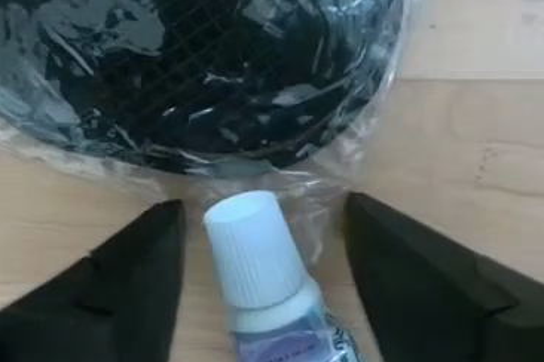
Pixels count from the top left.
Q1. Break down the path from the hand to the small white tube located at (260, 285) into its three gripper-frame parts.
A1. 0.2cm to the left; 0.2cm down; 2.4cm back.

